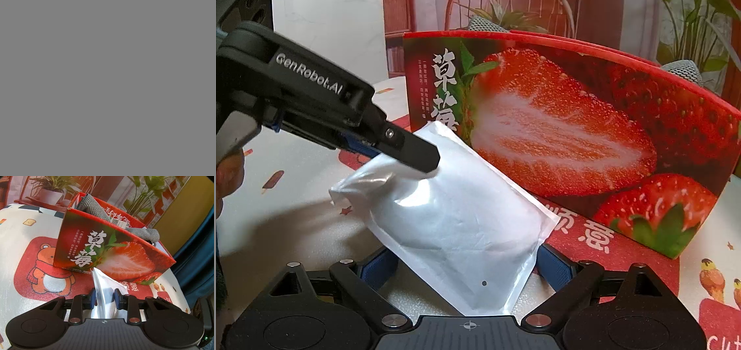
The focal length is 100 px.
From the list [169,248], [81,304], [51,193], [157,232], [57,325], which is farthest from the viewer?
[169,248]

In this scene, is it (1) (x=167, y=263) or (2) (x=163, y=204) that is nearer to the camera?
(1) (x=167, y=263)

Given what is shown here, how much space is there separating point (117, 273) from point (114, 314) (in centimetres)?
11.3

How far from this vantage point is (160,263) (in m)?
0.238

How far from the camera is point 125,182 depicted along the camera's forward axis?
427 mm

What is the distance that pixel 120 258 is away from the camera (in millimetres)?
204

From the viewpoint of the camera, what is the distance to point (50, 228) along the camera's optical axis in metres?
0.273

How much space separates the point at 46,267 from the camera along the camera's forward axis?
18.4cm

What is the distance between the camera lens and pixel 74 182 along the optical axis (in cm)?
38.8

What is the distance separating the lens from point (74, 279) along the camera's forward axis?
0.201 metres

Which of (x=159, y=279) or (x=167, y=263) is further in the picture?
(x=159, y=279)

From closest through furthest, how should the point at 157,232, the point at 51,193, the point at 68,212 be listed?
1. the point at 68,212
2. the point at 157,232
3. the point at 51,193

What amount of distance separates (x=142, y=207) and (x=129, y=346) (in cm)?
69.2

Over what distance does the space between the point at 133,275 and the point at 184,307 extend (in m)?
0.389

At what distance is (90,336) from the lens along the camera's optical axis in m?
0.045

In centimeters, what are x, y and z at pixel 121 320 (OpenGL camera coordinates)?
(1.0, -3.8, -6.0)

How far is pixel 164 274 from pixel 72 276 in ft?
1.519

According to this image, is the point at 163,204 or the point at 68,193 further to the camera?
the point at 163,204

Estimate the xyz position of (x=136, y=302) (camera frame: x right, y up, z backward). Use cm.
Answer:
(2.7, -3.6, -8.6)

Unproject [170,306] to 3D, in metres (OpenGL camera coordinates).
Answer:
(0.055, -0.038, -0.070)

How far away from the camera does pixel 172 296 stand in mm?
365

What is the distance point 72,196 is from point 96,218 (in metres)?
0.470

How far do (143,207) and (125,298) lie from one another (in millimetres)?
644
